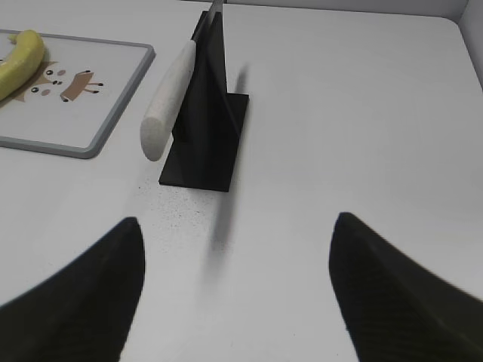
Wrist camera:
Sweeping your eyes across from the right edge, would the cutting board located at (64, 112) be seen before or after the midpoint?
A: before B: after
B: after
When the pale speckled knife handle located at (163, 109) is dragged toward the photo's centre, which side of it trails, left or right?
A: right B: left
B: left
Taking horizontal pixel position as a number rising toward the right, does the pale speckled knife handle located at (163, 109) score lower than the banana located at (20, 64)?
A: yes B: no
B: no
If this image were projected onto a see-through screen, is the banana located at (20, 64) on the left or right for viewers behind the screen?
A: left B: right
B: right
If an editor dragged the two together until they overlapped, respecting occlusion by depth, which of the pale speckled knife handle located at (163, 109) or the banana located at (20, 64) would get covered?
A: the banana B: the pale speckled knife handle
A: the banana
